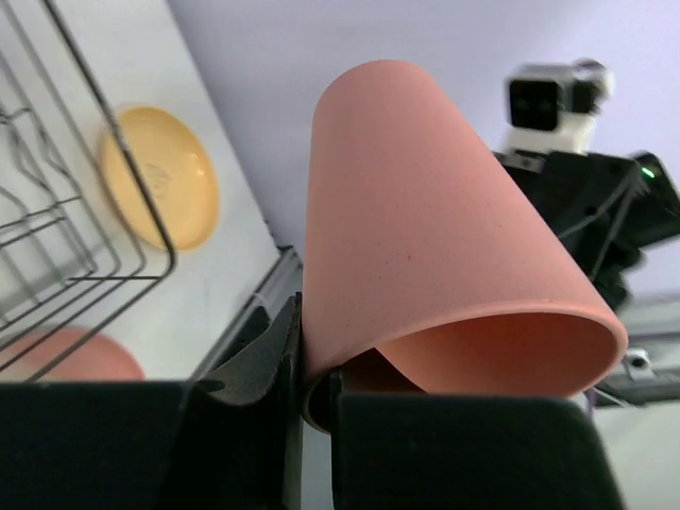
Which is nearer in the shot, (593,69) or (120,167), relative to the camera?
(593,69)

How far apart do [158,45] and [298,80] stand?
221 millimetres

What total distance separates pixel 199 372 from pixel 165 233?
24.2 centimetres

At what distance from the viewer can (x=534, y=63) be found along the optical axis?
24.02 inches

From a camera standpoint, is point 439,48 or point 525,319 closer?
point 525,319

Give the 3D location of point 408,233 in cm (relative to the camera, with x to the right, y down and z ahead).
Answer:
(1.6, -0.6, 9.6)

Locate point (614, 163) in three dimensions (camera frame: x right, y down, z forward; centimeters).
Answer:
(17.2, -5.9, 25.7)

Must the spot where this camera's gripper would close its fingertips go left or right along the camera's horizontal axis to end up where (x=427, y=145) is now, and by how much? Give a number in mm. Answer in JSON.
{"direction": "right", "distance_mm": 32}

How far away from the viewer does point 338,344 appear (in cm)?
8.9

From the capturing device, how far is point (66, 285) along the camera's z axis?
0.432m

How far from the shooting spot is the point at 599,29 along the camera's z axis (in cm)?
57.2

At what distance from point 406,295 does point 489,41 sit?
657 millimetres

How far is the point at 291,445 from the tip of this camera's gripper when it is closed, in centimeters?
5.5

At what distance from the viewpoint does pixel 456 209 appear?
0.322 feet

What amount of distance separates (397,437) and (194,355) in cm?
60.5

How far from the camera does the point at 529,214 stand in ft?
0.345

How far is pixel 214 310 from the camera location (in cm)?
63.7

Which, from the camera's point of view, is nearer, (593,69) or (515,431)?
(515,431)

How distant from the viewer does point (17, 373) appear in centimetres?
37.4

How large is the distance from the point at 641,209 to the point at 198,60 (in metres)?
0.710

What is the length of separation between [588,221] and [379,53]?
1.686ft

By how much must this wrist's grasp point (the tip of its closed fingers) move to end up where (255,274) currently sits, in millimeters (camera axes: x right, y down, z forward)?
(-145, 13, 609)

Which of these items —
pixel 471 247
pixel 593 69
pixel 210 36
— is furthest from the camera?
pixel 210 36

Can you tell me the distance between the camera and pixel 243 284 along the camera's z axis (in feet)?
2.368

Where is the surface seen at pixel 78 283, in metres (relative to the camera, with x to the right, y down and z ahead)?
(-0.277, 0.027, 0.439)

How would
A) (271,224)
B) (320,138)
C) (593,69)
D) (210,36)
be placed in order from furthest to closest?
(271,224)
(210,36)
(593,69)
(320,138)

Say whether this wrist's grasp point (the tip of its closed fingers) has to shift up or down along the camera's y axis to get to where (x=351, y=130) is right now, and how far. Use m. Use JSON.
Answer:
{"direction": "up", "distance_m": 0.061}
